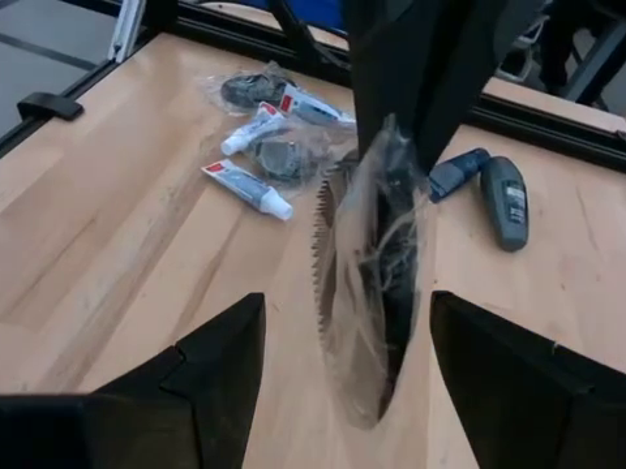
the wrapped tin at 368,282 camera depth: 9.6 cm
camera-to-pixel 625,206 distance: 53.7 cm
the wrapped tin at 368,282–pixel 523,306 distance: 35.2 cm
